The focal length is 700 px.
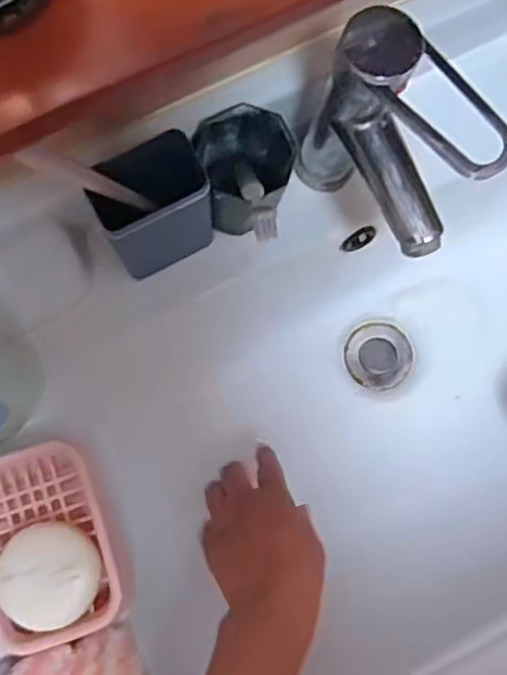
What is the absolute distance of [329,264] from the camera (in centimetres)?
63.3

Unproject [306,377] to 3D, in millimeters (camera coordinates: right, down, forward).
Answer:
(48, 36, 637)

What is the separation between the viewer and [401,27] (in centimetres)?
36.1

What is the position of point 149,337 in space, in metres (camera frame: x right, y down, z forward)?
(-0.089, 0.000, 0.599)

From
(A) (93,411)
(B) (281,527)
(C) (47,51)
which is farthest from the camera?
(A) (93,411)

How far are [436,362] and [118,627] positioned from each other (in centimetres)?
34.5

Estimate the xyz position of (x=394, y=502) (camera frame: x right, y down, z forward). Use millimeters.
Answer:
(122, 144, 616)

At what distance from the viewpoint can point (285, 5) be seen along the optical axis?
0.853 feet

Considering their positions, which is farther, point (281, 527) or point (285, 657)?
point (281, 527)

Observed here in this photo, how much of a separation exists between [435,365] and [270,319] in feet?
0.50

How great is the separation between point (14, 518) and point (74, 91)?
31.1 cm

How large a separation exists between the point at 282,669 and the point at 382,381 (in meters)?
0.29

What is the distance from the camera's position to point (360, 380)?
2.086 ft

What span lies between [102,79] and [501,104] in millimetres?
413

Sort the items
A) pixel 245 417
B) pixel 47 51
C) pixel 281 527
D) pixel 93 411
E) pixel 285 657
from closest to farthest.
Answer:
pixel 47 51 → pixel 285 657 → pixel 281 527 → pixel 93 411 → pixel 245 417

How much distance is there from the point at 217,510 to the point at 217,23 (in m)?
0.34

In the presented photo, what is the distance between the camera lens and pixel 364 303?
0.64 metres

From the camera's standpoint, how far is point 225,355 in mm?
626

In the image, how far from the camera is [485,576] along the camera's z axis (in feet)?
1.91

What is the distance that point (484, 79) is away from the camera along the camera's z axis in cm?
56.1

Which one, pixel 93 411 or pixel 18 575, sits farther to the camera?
pixel 93 411

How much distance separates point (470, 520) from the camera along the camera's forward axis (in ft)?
1.96

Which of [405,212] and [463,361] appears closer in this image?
[405,212]
